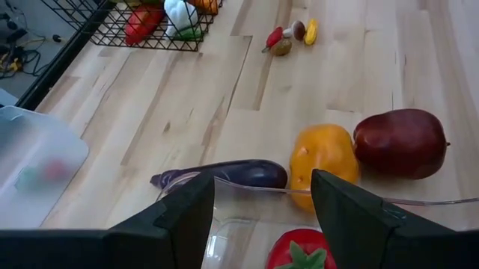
Which direction in the camera image, right or left, would you advise sending the gripper so it ends up farther from the yellow-orange pepper at (323, 152)? Answer in JSON.
Answer: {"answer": "left"}
Which way should the yellow-orange pepper at (323, 152) slide to get closer to the centre of the photo, right or left? Answer in JSON.
Answer: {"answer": "left"}
